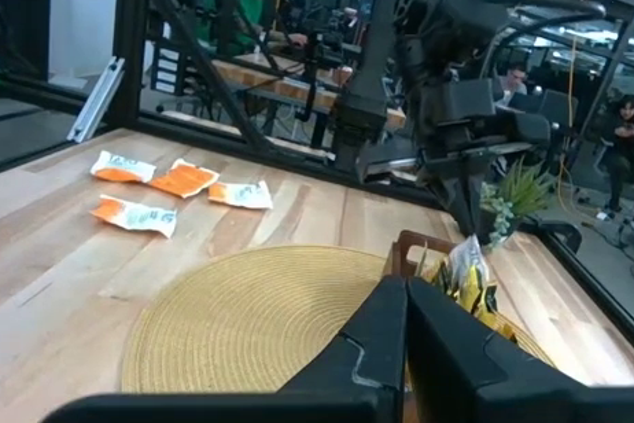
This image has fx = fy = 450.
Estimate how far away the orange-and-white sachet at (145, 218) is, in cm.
43.3
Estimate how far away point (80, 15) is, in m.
3.211
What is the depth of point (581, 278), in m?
0.636
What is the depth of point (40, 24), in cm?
300.6
